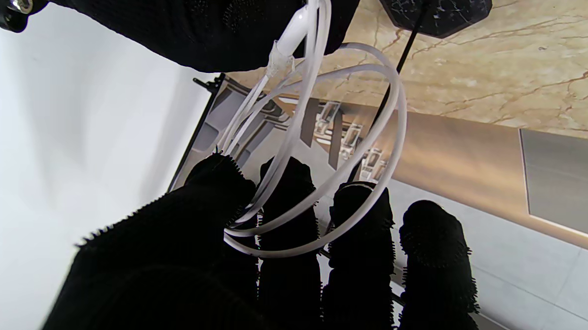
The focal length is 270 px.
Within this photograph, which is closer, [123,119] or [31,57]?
[31,57]

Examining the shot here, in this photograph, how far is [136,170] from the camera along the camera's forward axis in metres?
1.526

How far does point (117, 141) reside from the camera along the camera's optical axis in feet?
4.694

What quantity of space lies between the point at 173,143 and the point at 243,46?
163.8cm

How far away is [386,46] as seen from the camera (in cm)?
35.7

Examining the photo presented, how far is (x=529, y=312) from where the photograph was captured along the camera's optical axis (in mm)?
366

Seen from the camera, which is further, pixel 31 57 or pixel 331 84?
pixel 31 57

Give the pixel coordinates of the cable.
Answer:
(332, 152)

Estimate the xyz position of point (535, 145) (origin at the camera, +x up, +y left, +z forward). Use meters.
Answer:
(0.030, -0.367, 0.406)

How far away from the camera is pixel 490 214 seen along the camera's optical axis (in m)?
0.422

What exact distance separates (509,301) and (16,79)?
1.754 metres

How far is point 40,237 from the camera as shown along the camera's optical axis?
4.372 ft

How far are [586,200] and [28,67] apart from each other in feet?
5.822

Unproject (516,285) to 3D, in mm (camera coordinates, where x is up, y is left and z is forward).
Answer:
(-177, -326, 382)

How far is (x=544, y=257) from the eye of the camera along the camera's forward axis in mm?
372

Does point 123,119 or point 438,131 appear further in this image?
point 123,119

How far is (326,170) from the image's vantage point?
0.643 meters

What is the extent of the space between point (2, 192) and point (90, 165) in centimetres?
35.0
